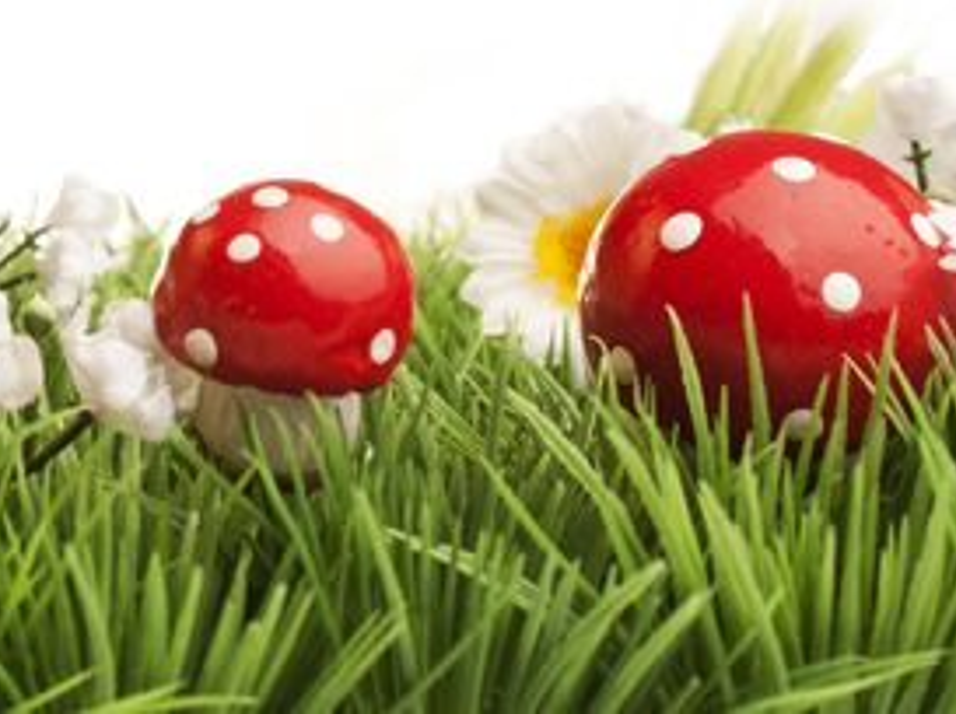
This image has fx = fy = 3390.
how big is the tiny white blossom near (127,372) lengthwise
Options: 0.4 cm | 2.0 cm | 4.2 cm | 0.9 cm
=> 2.0 cm
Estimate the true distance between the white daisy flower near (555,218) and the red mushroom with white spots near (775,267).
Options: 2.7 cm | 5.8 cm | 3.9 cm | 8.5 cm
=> 8.5 cm
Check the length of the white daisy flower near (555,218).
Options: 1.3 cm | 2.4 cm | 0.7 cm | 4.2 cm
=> 4.2 cm
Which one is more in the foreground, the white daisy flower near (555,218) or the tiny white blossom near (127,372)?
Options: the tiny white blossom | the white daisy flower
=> the tiny white blossom
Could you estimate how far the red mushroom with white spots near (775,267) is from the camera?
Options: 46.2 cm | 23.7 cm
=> 46.2 cm
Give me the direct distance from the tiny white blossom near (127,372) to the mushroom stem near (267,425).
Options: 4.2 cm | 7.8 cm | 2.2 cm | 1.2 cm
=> 2.2 cm
